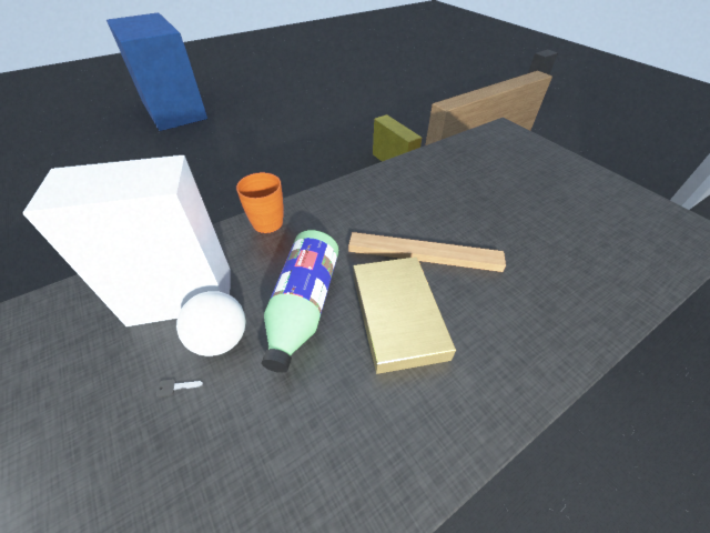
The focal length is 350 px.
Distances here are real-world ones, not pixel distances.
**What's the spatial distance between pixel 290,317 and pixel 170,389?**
~15.8 centimetres

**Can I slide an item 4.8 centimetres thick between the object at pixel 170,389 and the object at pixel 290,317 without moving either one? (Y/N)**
Y

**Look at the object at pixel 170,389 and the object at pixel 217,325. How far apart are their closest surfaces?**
~2.9 centimetres

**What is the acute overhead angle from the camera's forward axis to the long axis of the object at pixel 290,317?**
~10°

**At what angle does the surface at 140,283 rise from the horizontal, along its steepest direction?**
~90°

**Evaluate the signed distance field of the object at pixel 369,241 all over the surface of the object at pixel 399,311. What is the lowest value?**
~1.8 centimetres

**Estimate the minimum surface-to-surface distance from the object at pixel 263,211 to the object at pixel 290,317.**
~7.1 centimetres

